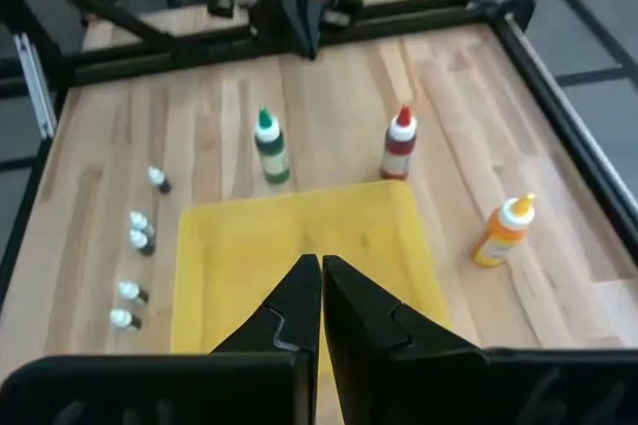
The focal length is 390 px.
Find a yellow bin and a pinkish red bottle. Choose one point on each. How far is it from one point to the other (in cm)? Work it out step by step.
Yellow bin: pixel (246, 236), depth ≈ 47.8 cm
Pinkish red bottle: pixel (401, 133), depth ≈ 42.4 cm
Offset in the image plane ≈ 21.2 cm
Depth offset = 47.8 - 42.4 = 5.4 cm
Total distance = sqrt(offset in the image plane^2 + depth offset^2) = sqrt(21.2^2 + 5.4^2) = 21.9 cm
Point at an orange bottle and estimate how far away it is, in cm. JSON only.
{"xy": [510, 218], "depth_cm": 35.2}
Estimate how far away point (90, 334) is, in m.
0.436
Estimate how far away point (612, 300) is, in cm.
39.3
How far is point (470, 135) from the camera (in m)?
0.523
